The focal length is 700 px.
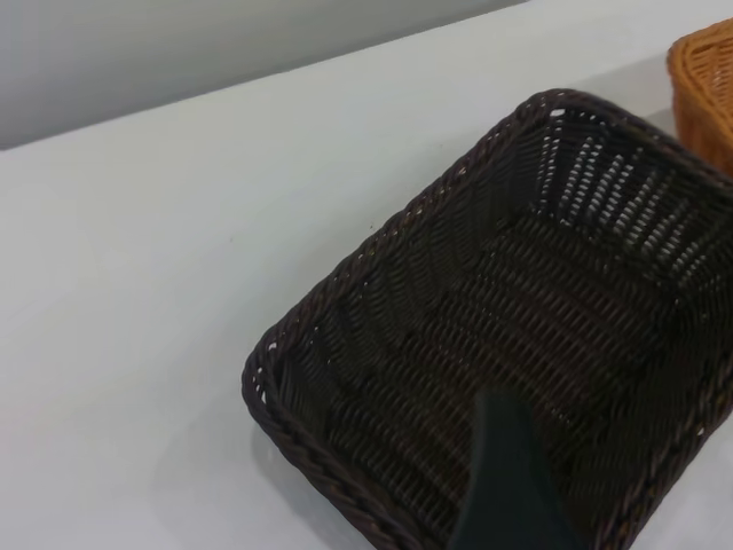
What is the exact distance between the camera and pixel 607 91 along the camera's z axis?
0.625 metres

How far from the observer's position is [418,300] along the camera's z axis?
1.545 ft

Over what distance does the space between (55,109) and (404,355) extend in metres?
0.405

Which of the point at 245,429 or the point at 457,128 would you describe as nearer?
the point at 245,429

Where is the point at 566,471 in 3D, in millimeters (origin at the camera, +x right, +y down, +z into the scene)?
(116, 114, 426)

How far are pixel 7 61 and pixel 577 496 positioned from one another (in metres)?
0.547

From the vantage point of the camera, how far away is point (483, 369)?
1.505 feet

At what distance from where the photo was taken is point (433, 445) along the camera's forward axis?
0.433 meters

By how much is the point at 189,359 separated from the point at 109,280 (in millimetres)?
94

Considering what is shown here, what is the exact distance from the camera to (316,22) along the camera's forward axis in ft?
2.211

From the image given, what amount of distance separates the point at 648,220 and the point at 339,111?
0.274 metres

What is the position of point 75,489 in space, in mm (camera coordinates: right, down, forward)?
(-184, 127, 436)

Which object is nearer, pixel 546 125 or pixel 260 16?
pixel 546 125

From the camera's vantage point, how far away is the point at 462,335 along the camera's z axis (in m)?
0.473

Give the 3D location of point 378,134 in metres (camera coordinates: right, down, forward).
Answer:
(0.004, -0.127, 0.597)

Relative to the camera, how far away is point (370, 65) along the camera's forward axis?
0.643 metres

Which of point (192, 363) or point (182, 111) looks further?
point (182, 111)

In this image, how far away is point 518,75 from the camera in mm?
636

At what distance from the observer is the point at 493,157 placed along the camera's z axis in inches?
17.81

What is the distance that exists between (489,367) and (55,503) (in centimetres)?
28.3

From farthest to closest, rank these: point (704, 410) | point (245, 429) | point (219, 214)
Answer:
point (219, 214) → point (245, 429) → point (704, 410)

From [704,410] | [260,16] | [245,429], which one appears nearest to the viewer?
[704,410]

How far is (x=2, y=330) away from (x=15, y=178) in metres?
0.142
